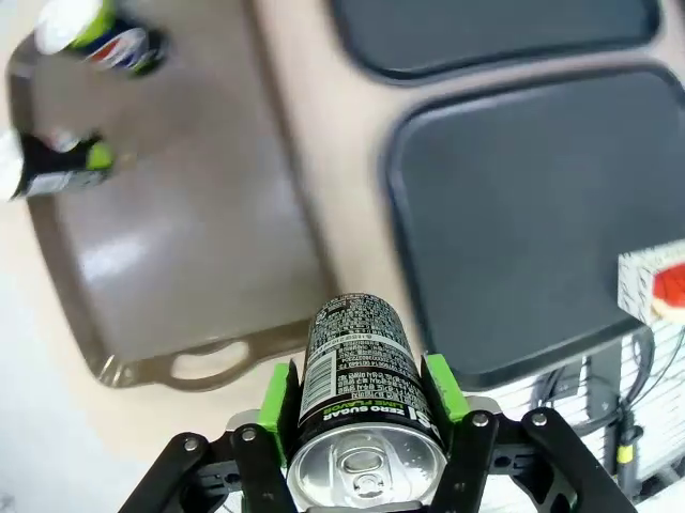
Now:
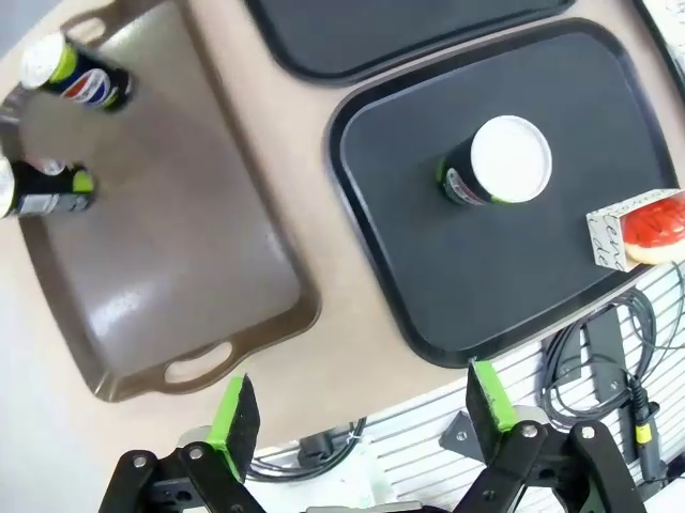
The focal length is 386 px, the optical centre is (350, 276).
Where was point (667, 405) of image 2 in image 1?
[650, 429]
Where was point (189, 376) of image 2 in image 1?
[198, 374]
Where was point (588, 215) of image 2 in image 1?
[620, 257]
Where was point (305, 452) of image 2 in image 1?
hidden
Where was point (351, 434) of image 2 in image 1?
hidden
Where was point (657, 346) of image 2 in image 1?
[652, 374]
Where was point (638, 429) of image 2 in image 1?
[621, 448]
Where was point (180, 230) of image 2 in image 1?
[202, 220]
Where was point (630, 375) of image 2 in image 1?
[622, 398]
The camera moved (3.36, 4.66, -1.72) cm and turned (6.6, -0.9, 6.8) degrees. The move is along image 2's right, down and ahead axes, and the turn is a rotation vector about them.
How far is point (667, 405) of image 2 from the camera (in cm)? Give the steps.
Same point in image 1: (650, 429)
Lens distortion: too large to triangulate
Depth ≈ 53.4 cm
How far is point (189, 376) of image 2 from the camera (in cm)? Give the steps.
Same point in image 1: (198, 374)
Lens distortion: too large to triangulate
Depth ≈ 35.5 cm
